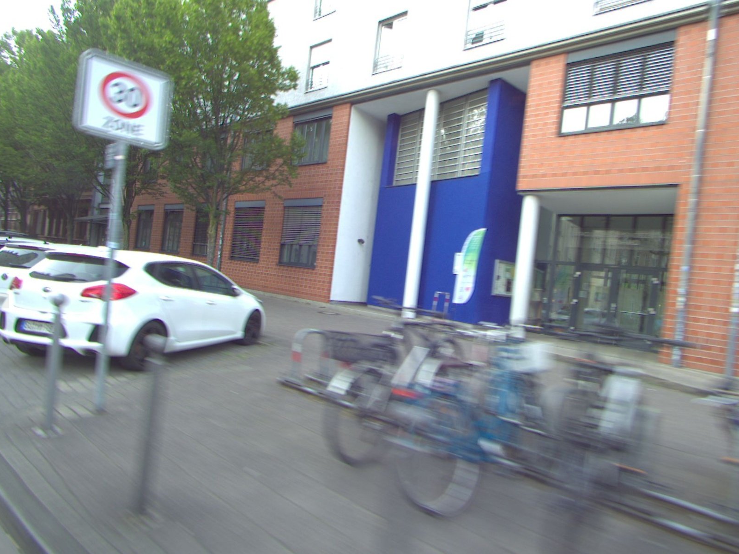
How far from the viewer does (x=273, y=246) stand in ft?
61.2

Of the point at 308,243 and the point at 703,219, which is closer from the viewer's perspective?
the point at 703,219

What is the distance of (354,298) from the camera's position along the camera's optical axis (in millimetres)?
17149

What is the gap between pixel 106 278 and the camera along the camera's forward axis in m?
5.56

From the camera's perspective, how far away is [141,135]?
4.17 metres

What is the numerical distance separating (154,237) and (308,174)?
13352mm

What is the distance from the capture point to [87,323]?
212 inches

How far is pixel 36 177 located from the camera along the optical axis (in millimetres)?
22006

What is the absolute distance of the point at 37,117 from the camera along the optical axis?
57.6 feet

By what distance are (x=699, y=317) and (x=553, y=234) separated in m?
6.50

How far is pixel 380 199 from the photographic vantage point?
1660 cm

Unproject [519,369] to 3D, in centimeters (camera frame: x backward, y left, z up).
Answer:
(-364, -123, -73)

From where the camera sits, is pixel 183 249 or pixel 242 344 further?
pixel 183 249

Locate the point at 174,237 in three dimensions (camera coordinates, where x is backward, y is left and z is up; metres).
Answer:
(-25.20, 10.37, 2.05)

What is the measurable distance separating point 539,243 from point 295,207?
9163 millimetres

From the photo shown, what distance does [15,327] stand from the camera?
557 centimetres

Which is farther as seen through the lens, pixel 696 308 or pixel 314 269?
pixel 314 269

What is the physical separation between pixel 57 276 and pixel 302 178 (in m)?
12.7

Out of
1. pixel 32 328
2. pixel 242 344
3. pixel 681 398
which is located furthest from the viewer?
pixel 242 344

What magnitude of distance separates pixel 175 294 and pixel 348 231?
1056 centimetres

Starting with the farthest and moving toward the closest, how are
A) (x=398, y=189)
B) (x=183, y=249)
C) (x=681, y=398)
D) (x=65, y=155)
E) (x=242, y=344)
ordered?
1. (x=183, y=249)
2. (x=65, y=155)
3. (x=398, y=189)
4. (x=242, y=344)
5. (x=681, y=398)

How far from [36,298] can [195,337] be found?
196 cm

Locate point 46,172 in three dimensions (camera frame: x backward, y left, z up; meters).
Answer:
(-23.97, 16.04, 5.00)
